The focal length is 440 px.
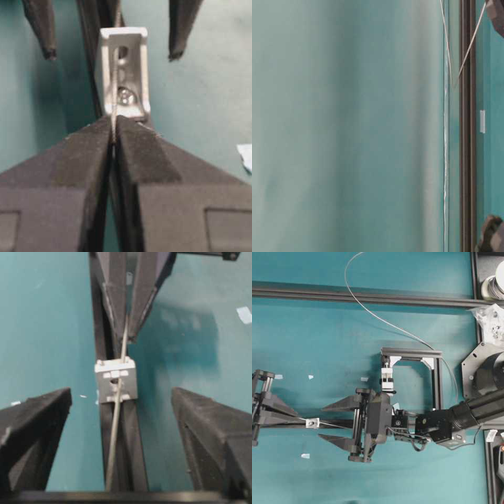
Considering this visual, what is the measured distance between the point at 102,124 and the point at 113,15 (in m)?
0.117

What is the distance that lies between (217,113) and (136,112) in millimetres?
78

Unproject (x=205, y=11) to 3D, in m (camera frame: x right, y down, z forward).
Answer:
(0.054, -0.078, 0.303)

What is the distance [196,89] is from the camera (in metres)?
0.254

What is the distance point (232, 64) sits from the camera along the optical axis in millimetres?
272

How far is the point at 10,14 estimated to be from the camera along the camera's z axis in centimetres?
27.1

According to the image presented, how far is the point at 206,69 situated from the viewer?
0.872 ft

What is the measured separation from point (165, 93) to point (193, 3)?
0.080 meters

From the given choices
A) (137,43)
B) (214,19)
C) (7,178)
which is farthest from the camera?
(214,19)

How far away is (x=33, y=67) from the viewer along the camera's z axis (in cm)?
24.5

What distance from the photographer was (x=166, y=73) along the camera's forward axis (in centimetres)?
25.9

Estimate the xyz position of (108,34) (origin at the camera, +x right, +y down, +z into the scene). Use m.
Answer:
(-0.007, -0.036, 0.174)

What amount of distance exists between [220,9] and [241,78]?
0.067 m

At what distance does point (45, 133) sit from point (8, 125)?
19 mm

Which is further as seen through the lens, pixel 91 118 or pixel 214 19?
pixel 214 19

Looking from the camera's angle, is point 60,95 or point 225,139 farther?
point 60,95

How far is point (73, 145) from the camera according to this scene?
0.097 meters

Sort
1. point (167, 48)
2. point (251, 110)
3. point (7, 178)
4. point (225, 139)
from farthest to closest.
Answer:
point (167, 48) → point (251, 110) → point (225, 139) → point (7, 178)

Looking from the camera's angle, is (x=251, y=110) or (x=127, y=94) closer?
(x=127, y=94)

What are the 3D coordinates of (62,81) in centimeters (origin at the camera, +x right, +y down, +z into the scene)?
(-3.5, -2.5, 24.1)

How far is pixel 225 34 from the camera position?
0.290 m

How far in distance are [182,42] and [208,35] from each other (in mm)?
113

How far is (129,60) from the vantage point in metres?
0.188
